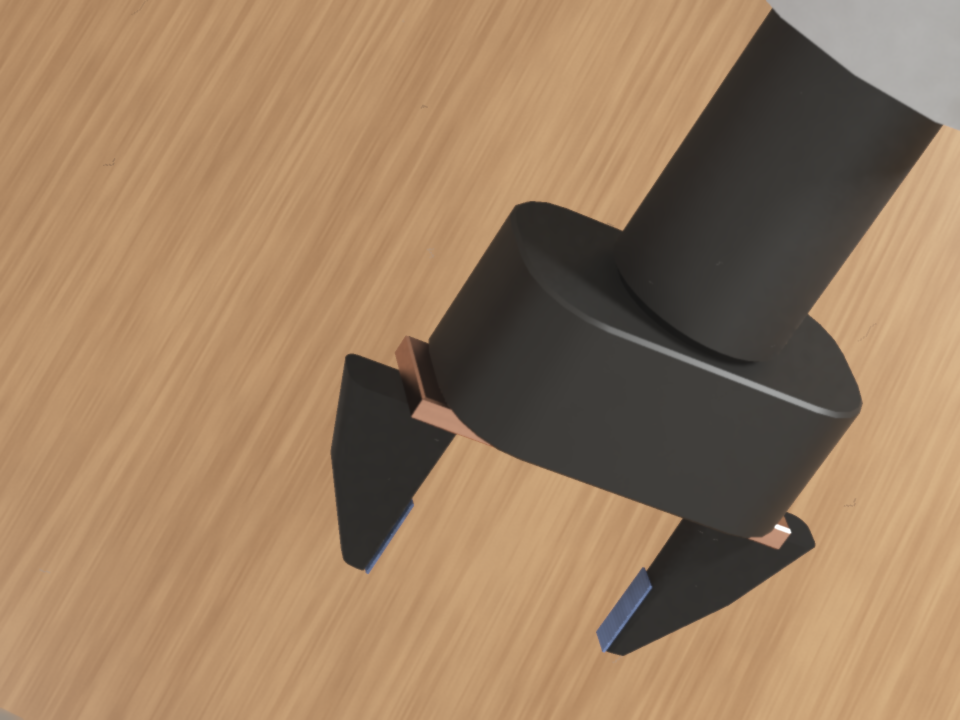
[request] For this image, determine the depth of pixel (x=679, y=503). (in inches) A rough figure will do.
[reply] 26
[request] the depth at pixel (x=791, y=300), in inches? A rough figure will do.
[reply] 25
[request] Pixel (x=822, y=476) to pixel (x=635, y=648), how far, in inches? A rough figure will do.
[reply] 7
